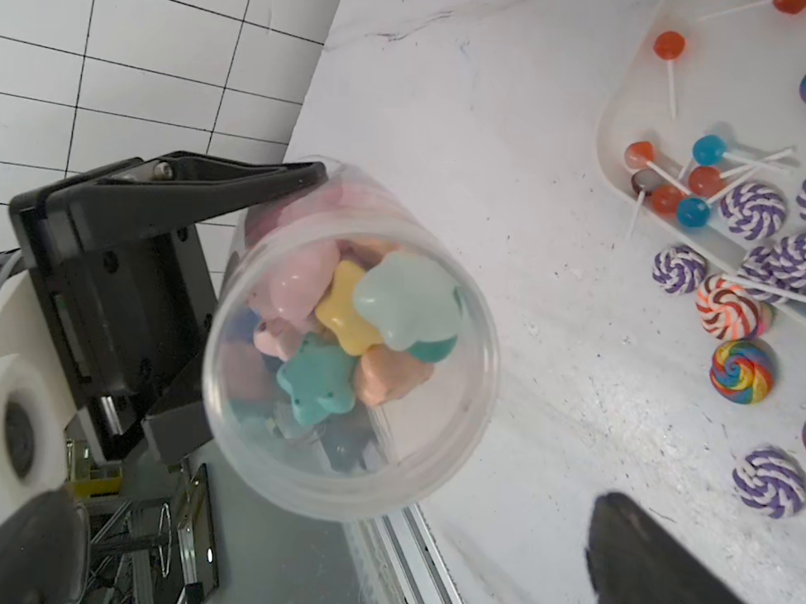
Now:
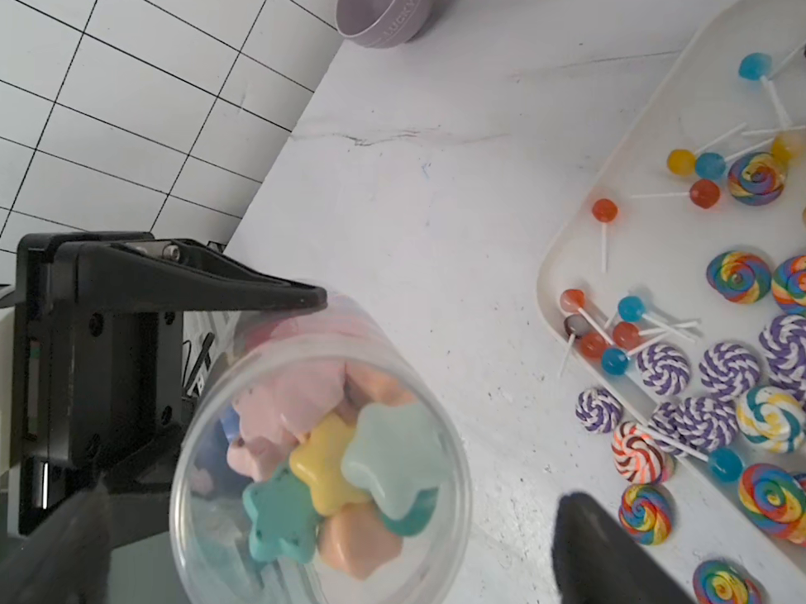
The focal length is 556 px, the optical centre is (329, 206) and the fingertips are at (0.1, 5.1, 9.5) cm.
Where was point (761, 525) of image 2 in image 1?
out of view
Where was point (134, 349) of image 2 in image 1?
[156, 273]
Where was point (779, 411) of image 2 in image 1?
out of view
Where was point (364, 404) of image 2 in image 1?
[376, 261]
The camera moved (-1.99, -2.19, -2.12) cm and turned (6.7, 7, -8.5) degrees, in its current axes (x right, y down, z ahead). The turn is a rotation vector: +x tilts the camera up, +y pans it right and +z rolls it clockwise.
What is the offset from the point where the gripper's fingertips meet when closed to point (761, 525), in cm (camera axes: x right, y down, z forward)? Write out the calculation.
Same point in image 1: out of view, so can't triangulate
Depth by eye ≈ 24.5 cm
Right of the camera ≈ 19.2 cm
Down from the camera ≈ 13.2 cm
Offset = (right, down, depth) - fingertips = (19.2, 13.2, 24.5) - (0.1, 5.1, 9.5) = (19.1, 8.1, 15.0) cm
Would the fingertips close on that exact spot? no
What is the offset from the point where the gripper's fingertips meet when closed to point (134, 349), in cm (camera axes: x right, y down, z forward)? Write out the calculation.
Same point in image 1: (156, 273)
Lens distortion: small
Without the rotation = (156, 273) rotated by (-6.7, -7, 8.5) degrees = (60, 311)
Parallax in x = 60 - 134 = -74 px
Pixels from centre = 60 - 329 = -269 px
Depth = (focal length * move right - pixels from centre * move ahead) / parallax = (556 * (-1.99) - (-269) * (-2.12)) / (-74) = (-1106.44 - 570.28) / (-74) = -1676.72 / (-74) = 22.7 cm
Right of the camera ≈ -7.9 cm
Down from the camera ≈ 5.5 cm
Offset = (right, down, depth) - fingertips = (-7.9, 5.5, 22.7) - (0.1, 5.1, 9.5) = (-8.0, 0.4, 13.2) cm
Would the fingertips close on that exact spot? no
